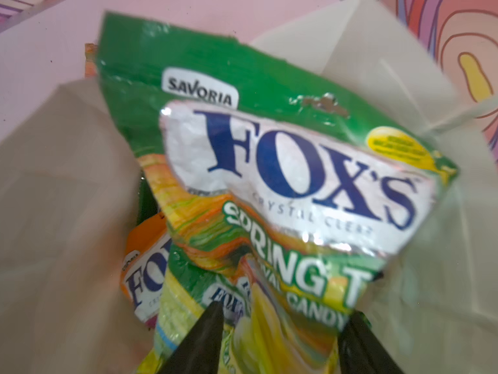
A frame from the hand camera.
(1) Compute the lateral displacement of the Spring Tea packet at (297,189) from the center of the fingertips. Reply in plain English.
Solution: Approximately 7 mm to the right.
(2) In the wrist camera, up or down from the end effector centerline, how far is the Spring Tea packet at (297,189)? Reply in plain English.
Solution: Jog 59 mm up.
